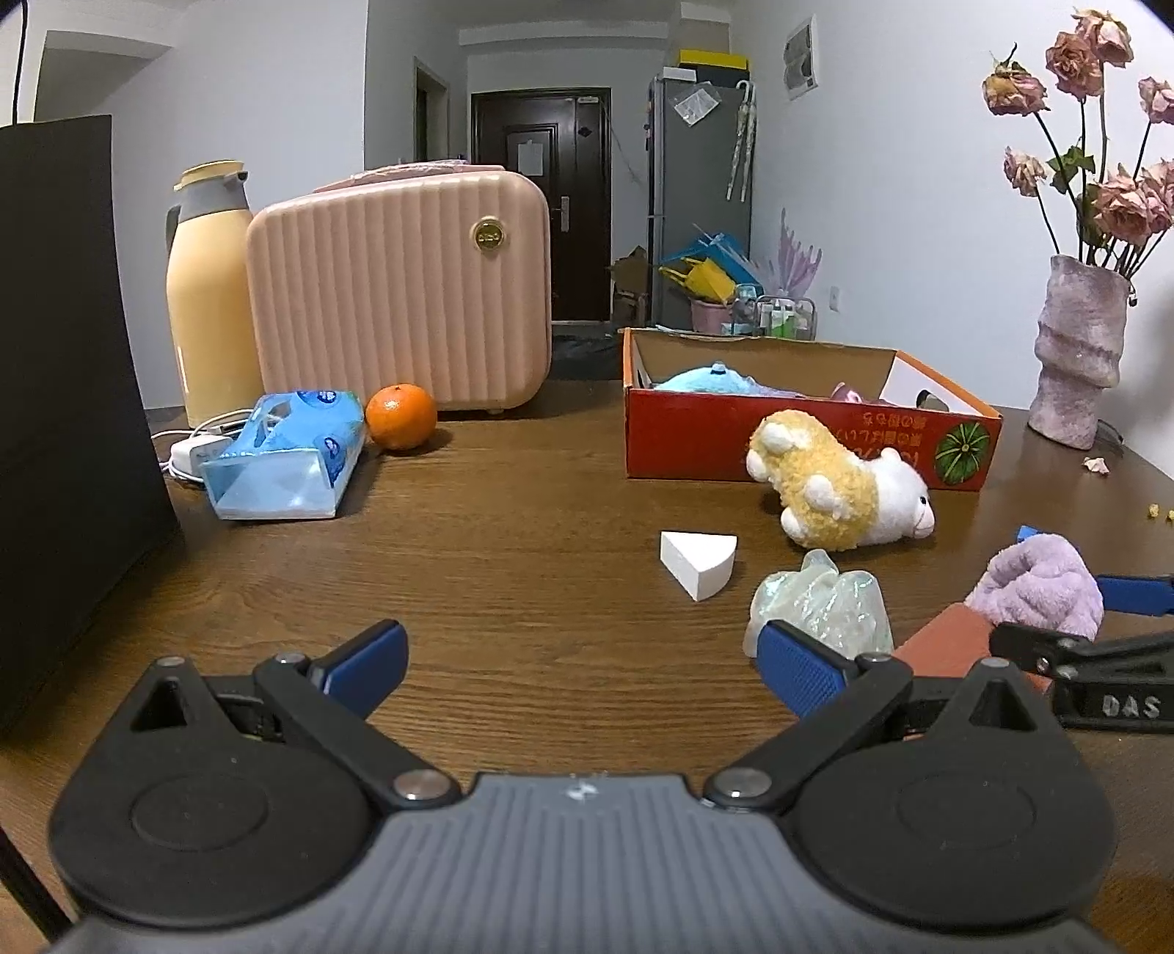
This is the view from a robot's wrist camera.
To narrow the gap between the white wedge and the tissue pack by nudging only the tissue pack, which side of the tissue pack do you touch, left or right, in the camera's view?
left
Is pulling the white wedge to the left in the photo a way to move it away from the tissue pack?
no
